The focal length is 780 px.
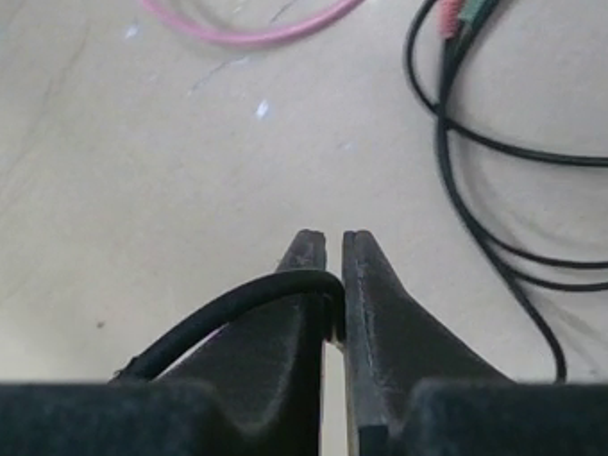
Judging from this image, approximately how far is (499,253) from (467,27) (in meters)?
0.079

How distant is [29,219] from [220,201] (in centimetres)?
10.0

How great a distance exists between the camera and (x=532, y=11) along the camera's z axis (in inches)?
10.06

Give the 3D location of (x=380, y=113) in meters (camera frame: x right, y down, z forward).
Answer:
(0.028, -0.042, 0.282)

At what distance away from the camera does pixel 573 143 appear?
0.830 ft

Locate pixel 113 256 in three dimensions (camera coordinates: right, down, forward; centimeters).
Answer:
(-8.1, 1.2, 33.7)

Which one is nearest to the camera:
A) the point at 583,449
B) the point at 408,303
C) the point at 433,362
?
the point at 583,449

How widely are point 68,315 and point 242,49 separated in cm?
14.1

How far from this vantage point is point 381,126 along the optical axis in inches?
11.08

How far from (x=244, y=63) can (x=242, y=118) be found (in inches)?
0.86

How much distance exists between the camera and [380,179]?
283mm

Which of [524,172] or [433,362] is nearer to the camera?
[433,362]

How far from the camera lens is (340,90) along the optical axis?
0.944ft

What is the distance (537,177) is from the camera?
0.259 m

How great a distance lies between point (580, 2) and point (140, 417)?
9.83 inches

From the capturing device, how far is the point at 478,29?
0.262 meters

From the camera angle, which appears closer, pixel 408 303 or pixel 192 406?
pixel 192 406

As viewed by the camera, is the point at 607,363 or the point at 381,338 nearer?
the point at 381,338

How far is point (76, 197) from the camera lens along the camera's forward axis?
344mm

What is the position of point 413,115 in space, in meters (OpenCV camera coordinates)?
(0.040, -0.041, 0.276)

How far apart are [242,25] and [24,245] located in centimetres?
14.5

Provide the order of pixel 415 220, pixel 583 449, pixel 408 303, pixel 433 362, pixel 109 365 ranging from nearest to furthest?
1. pixel 583 449
2. pixel 433 362
3. pixel 408 303
4. pixel 415 220
5. pixel 109 365

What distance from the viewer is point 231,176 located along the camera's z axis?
1.017 feet
